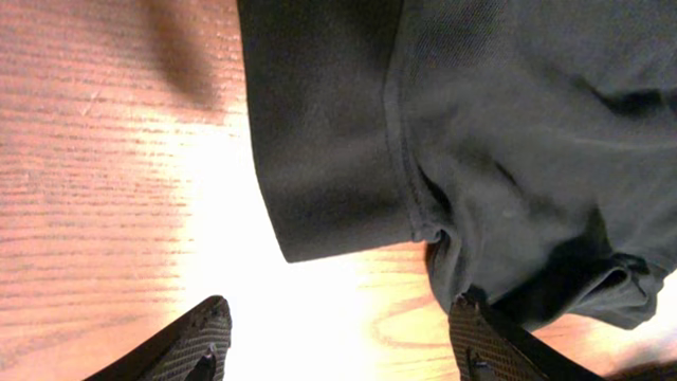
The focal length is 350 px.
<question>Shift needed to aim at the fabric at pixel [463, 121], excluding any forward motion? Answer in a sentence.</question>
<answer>Aligning the claw with the fabric at pixel [463, 121] in the gripper's frame takes 0.057 m right and 0.032 m up.</answer>
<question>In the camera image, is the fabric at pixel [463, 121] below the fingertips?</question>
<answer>No.</answer>
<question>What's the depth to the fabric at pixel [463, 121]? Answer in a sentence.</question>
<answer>The fabric at pixel [463, 121] appears at a camera distance of 0.157 m.</answer>
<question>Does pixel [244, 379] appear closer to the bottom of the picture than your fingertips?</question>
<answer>Yes.</answer>
